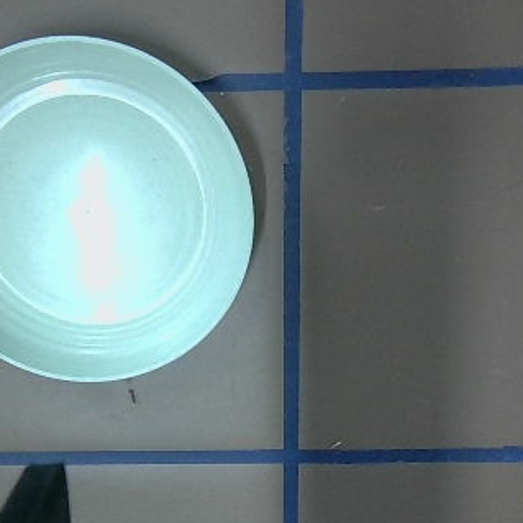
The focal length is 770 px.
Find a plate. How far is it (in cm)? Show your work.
Location: (82, 217)
Edges: (57, 38), (100, 379)
Span in the image = √((100 - 57)² + (379 - 38)²) = 344 px
Actual span ≈ 19.4 cm
Depth = focal length · actual span / span in the image = 770 · 19.4 / 344 = 43.4 cm
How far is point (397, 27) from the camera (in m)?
0.422
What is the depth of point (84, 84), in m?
0.425
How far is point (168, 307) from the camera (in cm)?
46.0
